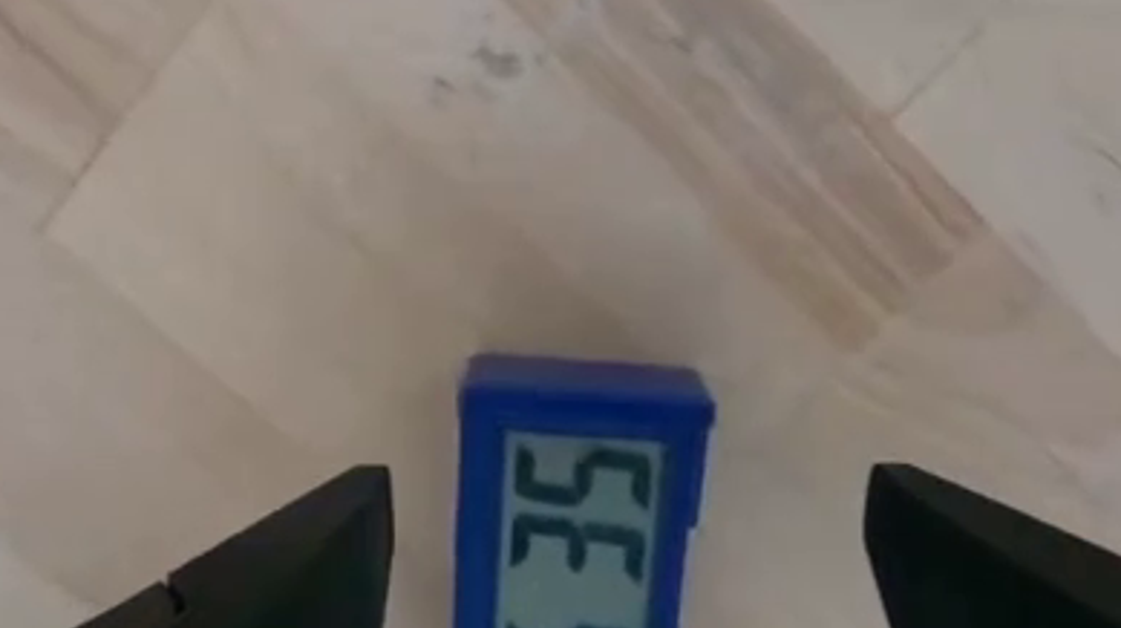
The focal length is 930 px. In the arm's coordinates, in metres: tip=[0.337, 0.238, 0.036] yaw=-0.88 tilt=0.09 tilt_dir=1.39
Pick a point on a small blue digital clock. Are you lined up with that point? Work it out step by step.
Small blue digital clock: at (580, 571)
Spot straight below the gripper: (621, 435)
Gap right in the picture ≈ -0.005 m
Gap up in the picture ≈ -0.022 m
Picture right, in the arm's axes = (cos(yaw), sin(yaw)) = (cos(-0.88), sin(-0.88)) = (0.637, -0.771)
Picture up, in the arm's axes = (-sin(yaw), cos(yaw)) = (0.771, 0.637)
Move = gap right × picture right + gap up × picture up = -0.005 × (0.637, -0.771) + (-0.022) × (0.771, 0.637) = (-0.020, -0.010) m
New position = tip + move = (0.337, 0.238) + (-0.020, -0.010) = (0.317, 0.228) m
Length of the move = √((-0.020)² + (-0.010)²) = 0.022 m
Lined up (within 0.02 m)? 0.022 ≥ 0.02, so no
